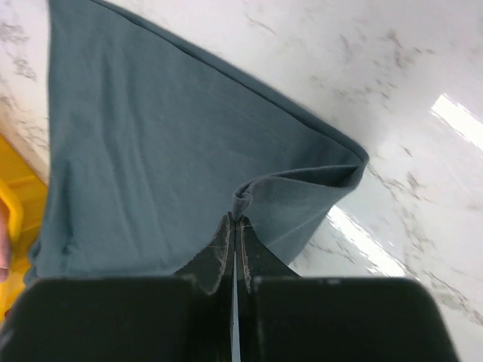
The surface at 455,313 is 0.000 m above the table.
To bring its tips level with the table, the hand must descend 0.113 m.
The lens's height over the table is 0.230 m.
